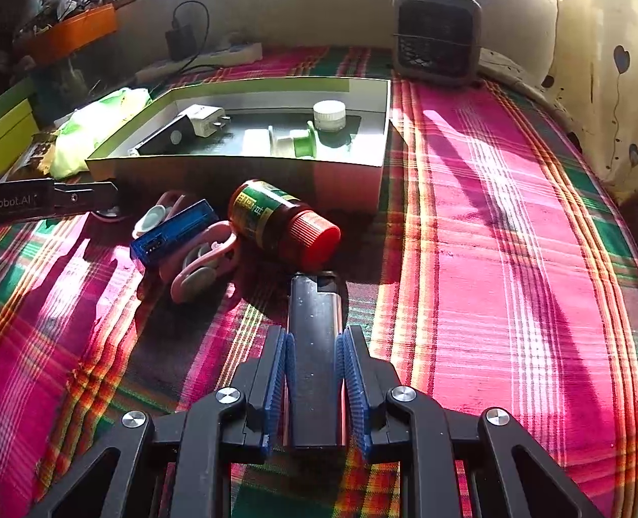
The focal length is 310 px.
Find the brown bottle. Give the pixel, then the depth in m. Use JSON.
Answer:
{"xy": [280, 221], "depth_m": 0.147}

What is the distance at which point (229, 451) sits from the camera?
0.07 meters

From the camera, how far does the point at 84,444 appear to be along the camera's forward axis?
9.9 centimetres

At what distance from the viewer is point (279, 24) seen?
473 millimetres

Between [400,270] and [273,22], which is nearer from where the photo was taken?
[400,270]

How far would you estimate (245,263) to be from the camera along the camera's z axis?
167 millimetres

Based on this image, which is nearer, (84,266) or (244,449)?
(244,449)

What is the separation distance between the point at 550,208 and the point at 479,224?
0.07 metres

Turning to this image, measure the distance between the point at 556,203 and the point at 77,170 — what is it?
0.45 meters

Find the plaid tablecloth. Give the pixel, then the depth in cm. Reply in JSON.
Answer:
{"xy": [516, 272], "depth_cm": 15.2}

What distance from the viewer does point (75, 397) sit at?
0.378 feet

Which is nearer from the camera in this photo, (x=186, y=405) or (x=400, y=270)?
(x=186, y=405)

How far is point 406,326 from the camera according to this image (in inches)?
5.45

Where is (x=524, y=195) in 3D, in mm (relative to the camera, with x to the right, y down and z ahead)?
(154, -47, 194)

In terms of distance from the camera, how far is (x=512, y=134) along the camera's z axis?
10.22 inches

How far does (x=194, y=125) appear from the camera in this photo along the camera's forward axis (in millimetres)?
256

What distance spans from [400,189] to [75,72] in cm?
71.1

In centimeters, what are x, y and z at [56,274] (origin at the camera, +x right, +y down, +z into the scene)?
(-19.4, 1.2, 17.0)

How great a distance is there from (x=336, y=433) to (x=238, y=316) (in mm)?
75

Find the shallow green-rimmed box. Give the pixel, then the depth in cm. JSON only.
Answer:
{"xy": [231, 165], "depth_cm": 17.9}
